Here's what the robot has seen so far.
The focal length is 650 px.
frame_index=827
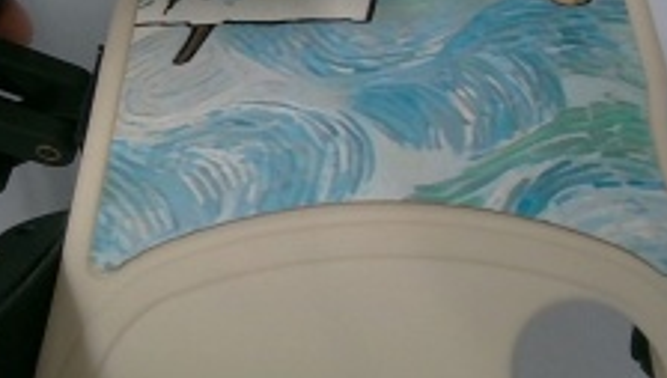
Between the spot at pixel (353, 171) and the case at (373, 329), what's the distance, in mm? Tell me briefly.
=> Straight line: 18 mm.
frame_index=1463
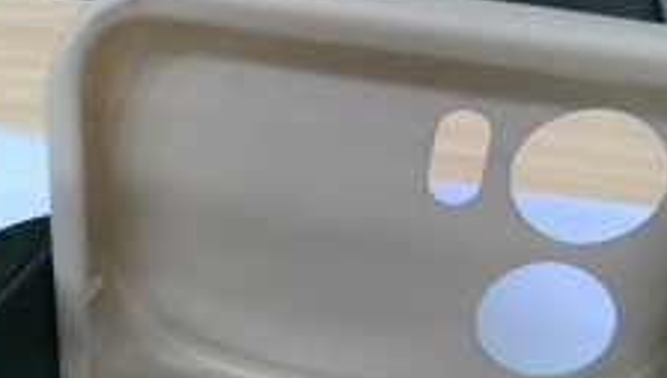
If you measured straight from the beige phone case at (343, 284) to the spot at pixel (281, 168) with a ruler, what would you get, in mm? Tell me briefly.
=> Roughly 17 mm.
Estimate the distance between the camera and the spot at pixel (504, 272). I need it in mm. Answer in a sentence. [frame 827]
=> I'd estimate 67 mm.
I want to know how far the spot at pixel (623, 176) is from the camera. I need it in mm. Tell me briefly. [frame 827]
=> Close to 73 mm.
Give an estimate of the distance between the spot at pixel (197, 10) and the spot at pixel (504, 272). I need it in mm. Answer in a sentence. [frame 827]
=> They're about 51 mm apart.
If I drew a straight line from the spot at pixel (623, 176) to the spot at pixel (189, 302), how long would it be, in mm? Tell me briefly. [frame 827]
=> Straight line: 49 mm.
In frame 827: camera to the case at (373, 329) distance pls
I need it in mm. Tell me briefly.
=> Looks like 65 mm.
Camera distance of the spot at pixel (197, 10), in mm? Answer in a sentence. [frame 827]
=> That's 85 mm.
